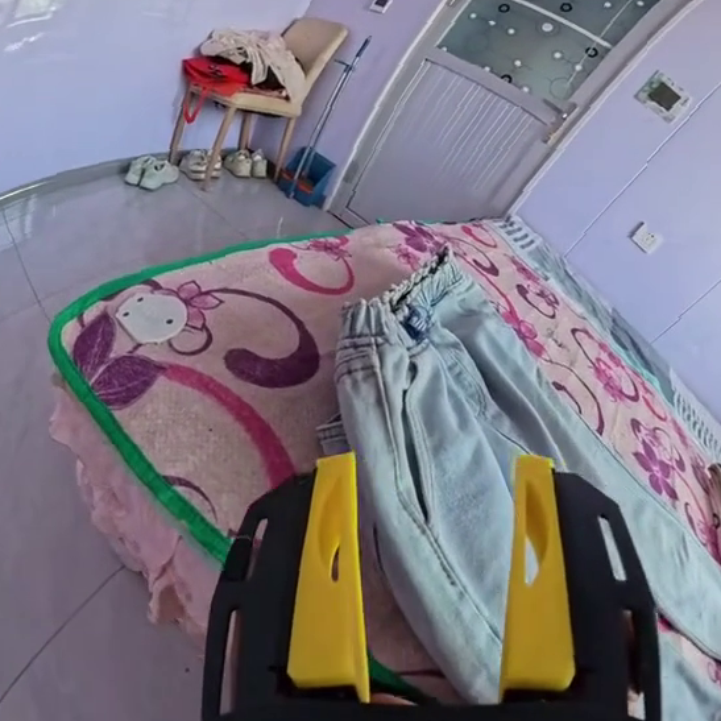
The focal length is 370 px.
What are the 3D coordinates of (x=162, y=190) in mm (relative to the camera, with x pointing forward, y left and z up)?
(1783, 1055, 928)

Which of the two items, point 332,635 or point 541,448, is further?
point 541,448

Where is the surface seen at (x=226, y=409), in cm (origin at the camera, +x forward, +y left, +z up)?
(31.1, 11.6, -3.7)

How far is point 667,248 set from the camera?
1227 mm

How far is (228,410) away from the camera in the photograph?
1.018 ft

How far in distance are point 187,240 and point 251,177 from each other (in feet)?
2.835

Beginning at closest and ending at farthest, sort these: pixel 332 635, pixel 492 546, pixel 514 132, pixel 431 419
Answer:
pixel 332 635 < pixel 492 546 < pixel 431 419 < pixel 514 132

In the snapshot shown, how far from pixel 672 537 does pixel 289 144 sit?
250.1 cm

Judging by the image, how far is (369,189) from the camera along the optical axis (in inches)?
79.63

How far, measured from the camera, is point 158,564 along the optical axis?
1.102 feet

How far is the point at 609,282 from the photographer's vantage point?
1432 mm

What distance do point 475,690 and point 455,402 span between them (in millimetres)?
250

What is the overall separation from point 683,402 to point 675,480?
728mm

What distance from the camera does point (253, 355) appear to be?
0.359 metres

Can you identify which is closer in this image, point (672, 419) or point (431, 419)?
point (431, 419)

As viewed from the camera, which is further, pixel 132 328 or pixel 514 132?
pixel 514 132

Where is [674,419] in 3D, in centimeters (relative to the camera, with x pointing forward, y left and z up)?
(86.8, -96.4, -13.2)

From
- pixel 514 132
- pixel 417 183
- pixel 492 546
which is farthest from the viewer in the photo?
pixel 417 183

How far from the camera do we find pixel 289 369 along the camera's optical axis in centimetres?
36.5

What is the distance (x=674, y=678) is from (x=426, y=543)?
44.7cm

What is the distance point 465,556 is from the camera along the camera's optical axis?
0.757 feet

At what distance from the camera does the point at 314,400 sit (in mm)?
350

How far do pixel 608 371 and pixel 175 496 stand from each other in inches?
37.63
